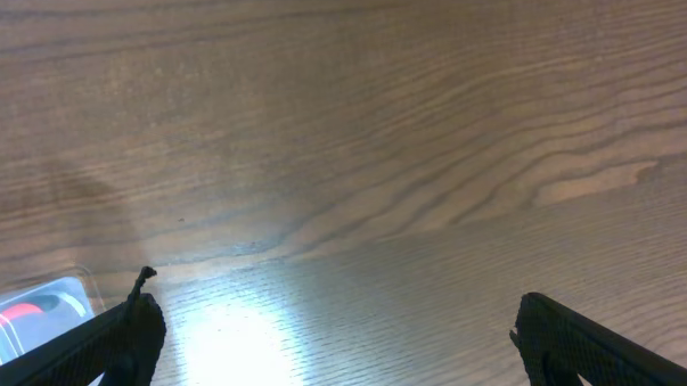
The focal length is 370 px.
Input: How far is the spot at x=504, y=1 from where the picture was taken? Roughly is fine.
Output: It's 0.31 metres away.
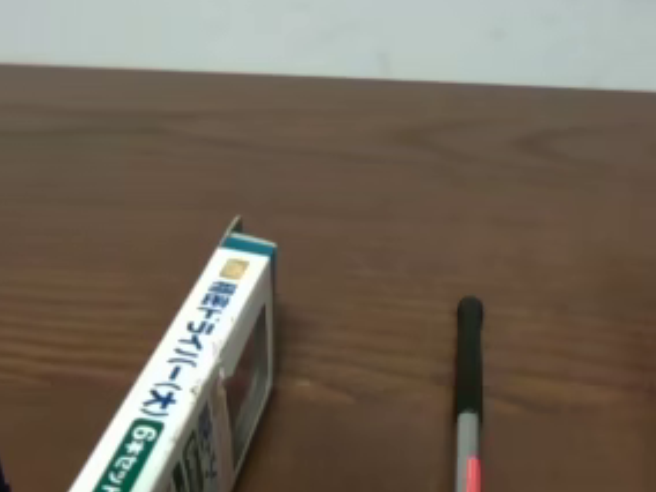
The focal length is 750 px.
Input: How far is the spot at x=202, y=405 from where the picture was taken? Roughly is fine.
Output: It's 0.24 metres away.
